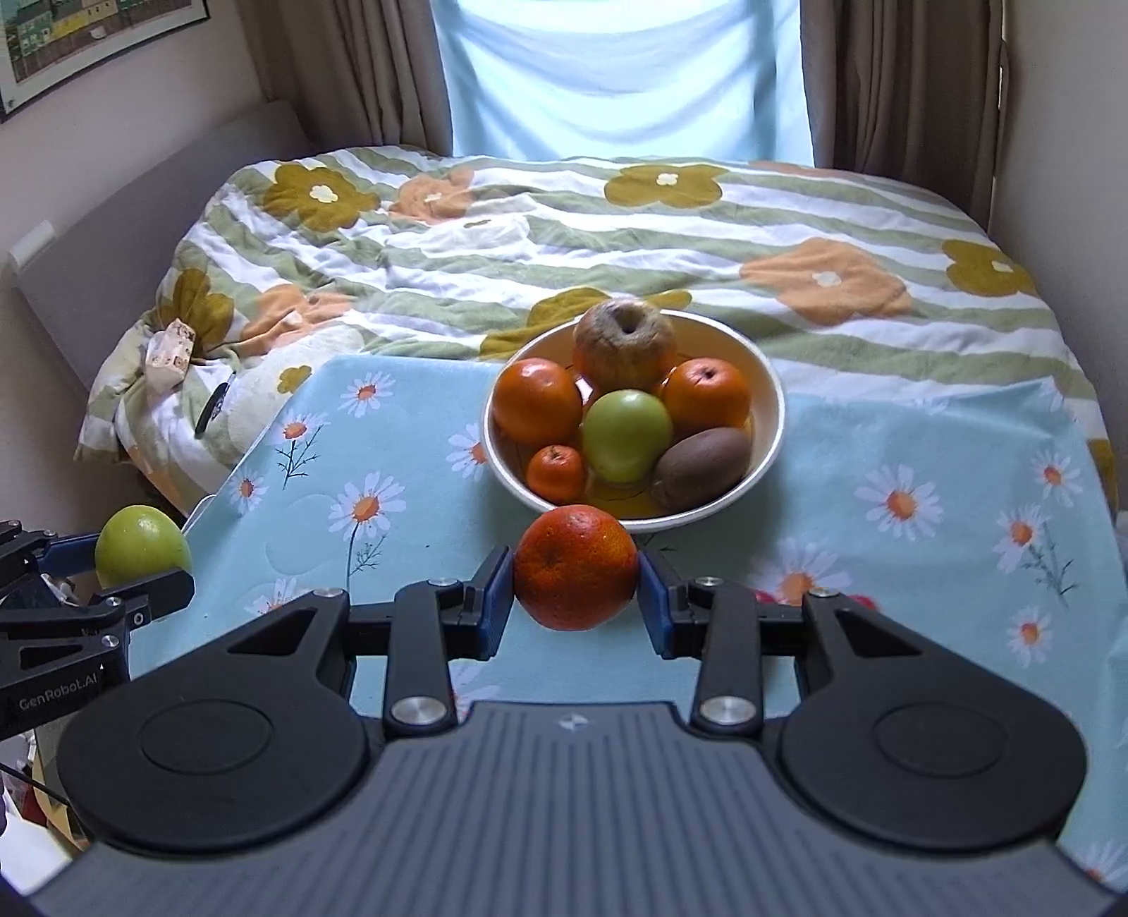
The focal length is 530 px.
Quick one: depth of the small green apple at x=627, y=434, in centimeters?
About 29.6 cm.

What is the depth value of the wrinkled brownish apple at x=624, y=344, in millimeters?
Its depth is about 330 mm.

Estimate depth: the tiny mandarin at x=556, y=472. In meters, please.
0.303 m or so.

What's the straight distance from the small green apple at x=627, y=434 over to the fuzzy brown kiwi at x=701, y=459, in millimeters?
About 44 mm apart.

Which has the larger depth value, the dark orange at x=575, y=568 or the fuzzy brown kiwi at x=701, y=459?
The fuzzy brown kiwi sits farther back.

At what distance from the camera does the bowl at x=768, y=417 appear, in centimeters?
Estimated at 32.0 cm.

